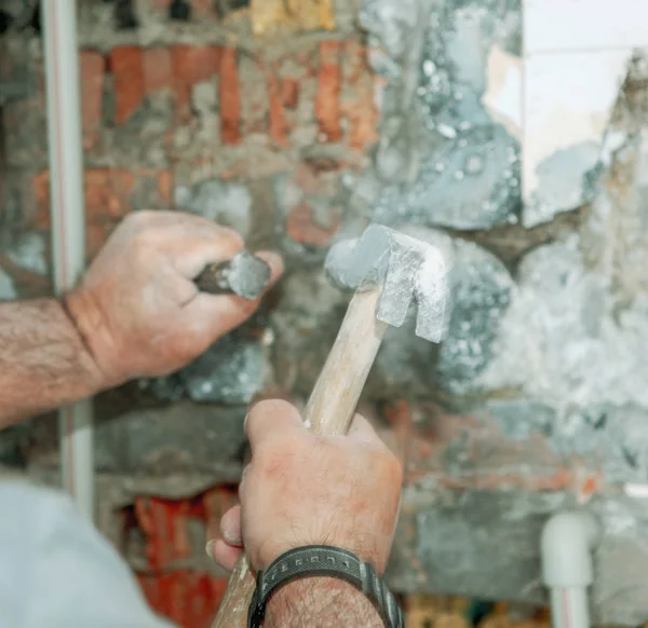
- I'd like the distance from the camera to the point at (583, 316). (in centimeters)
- 92.8 cm or so.
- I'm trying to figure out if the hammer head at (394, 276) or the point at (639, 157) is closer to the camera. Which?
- Going with the hammer head at (394, 276).
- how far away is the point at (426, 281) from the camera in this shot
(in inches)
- Depth: 30.8 in.
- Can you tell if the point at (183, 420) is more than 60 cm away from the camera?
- yes
